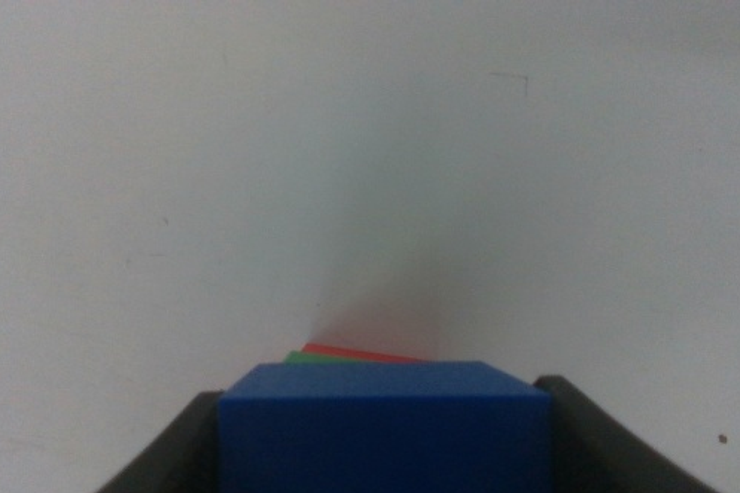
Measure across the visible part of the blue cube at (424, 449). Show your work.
True size ≈ 5.2 cm
Edges: (221, 449), (548, 449)
Apparent size = 548 − 221 = 327 px
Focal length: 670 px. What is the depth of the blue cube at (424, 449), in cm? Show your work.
Depth = focal length × true size / apparent size = 670 × 5.2 / 327 = 10.7 cm
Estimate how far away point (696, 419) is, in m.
0.255
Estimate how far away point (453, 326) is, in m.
0.254
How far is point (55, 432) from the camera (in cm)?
24.8
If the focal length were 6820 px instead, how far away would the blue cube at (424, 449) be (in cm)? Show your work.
Depth = focal length × true size / apparent size = 6820 × 5.2 / 327 = 108.5 cm
